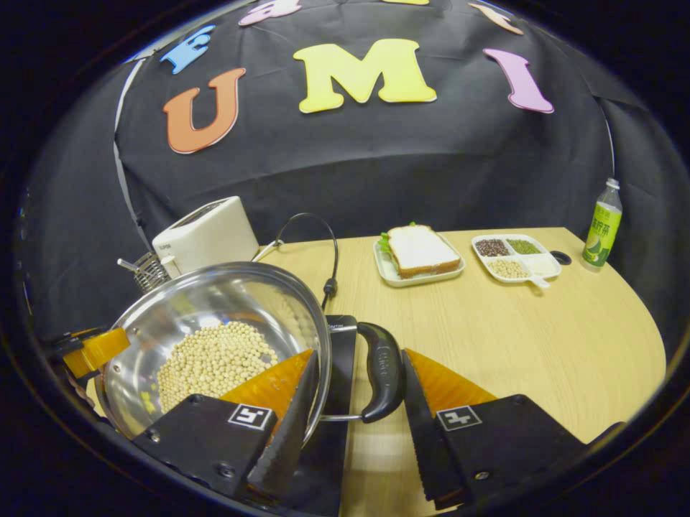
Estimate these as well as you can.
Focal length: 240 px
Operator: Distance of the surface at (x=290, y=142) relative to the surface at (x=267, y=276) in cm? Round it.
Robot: 48
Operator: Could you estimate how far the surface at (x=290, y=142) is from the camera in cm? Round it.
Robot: 52
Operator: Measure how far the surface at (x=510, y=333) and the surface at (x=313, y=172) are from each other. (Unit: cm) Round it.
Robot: 58
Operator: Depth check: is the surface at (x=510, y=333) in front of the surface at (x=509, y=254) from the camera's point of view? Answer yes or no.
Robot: yes
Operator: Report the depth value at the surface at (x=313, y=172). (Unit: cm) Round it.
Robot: 57
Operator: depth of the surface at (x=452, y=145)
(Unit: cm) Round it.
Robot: 49
